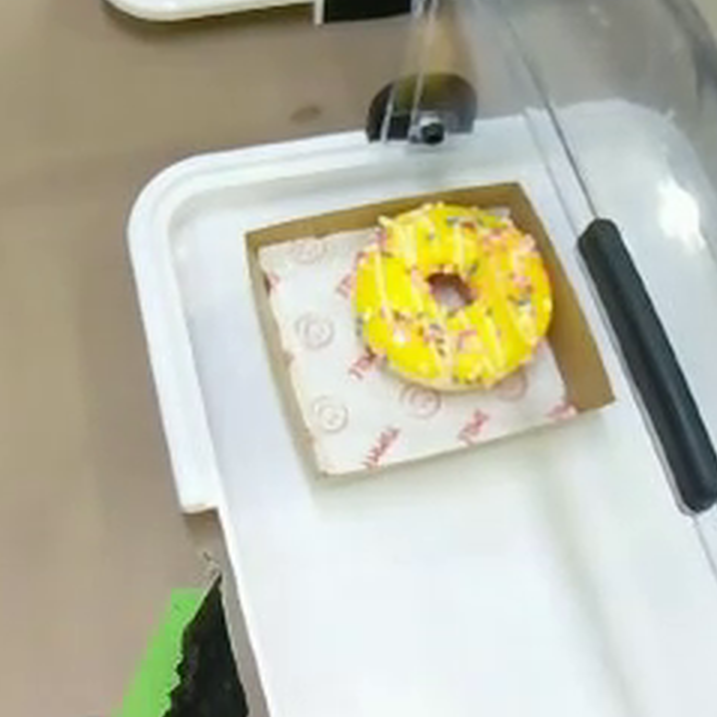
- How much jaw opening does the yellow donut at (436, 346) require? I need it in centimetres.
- 9.1 centimetres.
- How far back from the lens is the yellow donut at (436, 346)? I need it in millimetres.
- 490 millimetres.
